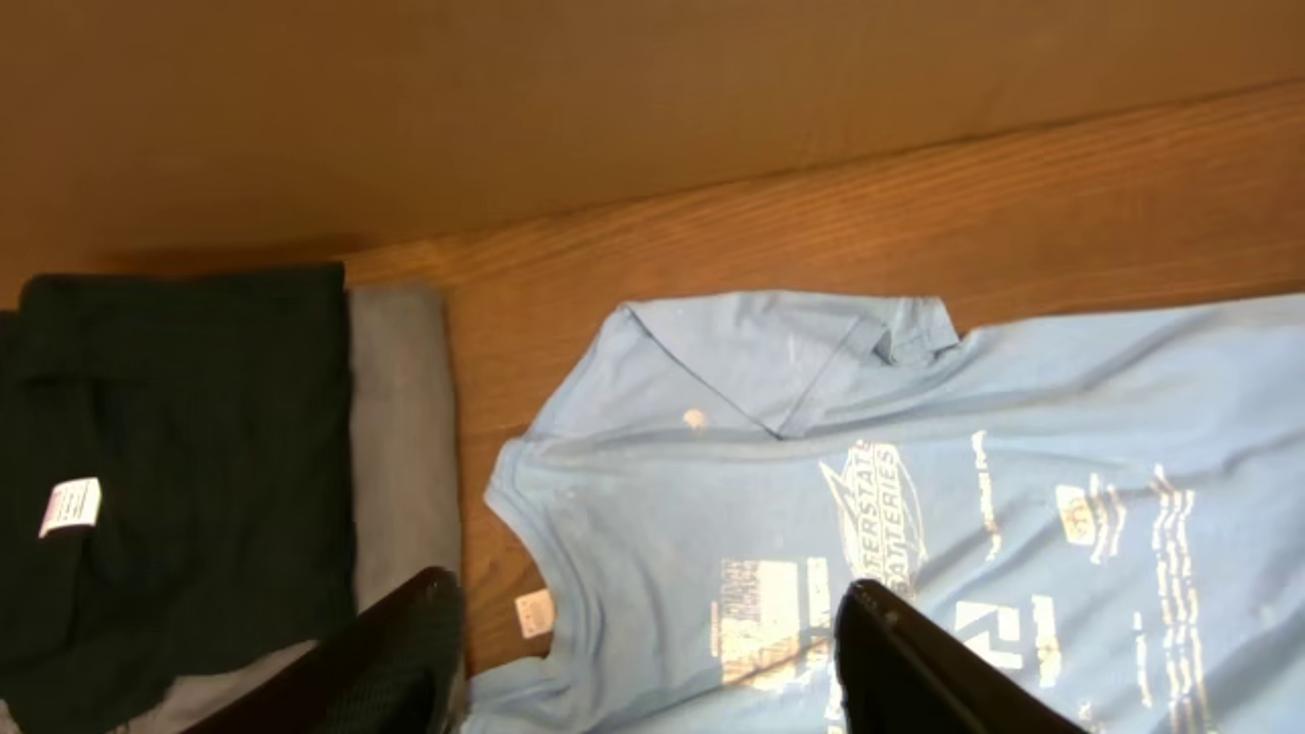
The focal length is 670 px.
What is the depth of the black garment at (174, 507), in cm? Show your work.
Physical size ~ 22.4 cm
Edge pixels: (169, 282), (178, 673)
Size in the image = sqrt((178 - 169)**2 + (673 - 282)**2) = 391 px
Distance = focal length * physical size / size in the image = 670 * 22.4 / 391 = 38.4 cm
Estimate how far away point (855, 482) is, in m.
0.464
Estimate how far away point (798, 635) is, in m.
0.434
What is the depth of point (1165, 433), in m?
0.470
